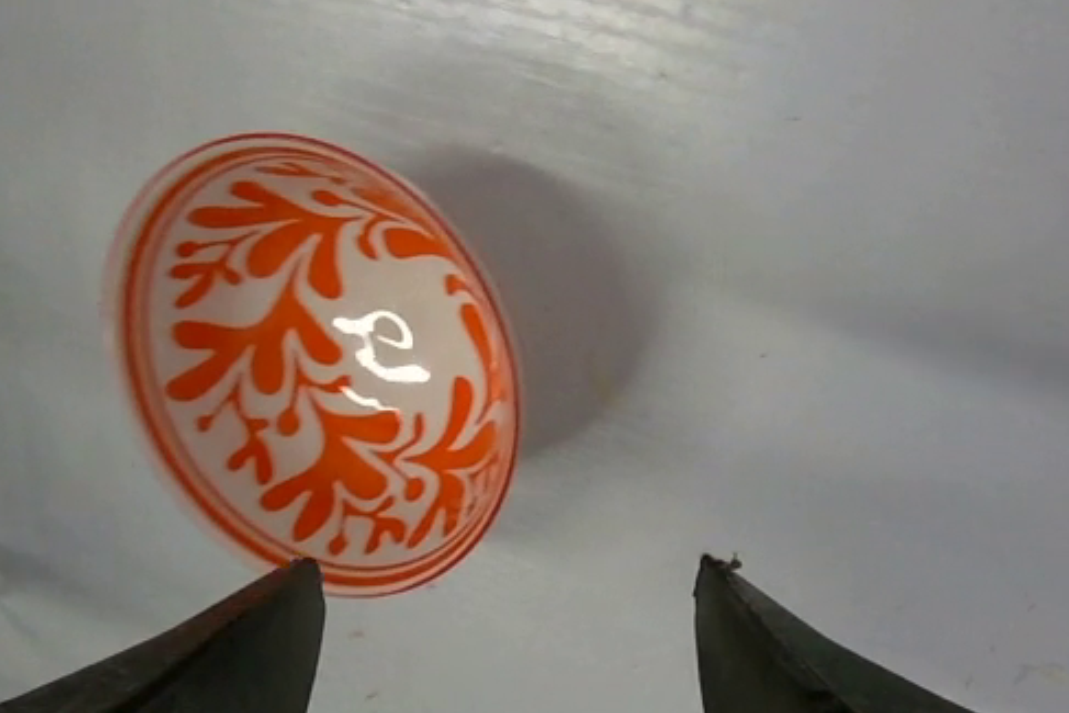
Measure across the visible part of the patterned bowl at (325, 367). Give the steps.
True size ≈ 11.3 cm
Edge pixels: (204, 145), (434, 578)
Size in the image = √((434 − 204)² + (578 − 145)²) = 490 px
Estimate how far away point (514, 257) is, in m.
0.236
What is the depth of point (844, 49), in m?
0.191
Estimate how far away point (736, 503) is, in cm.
24.3
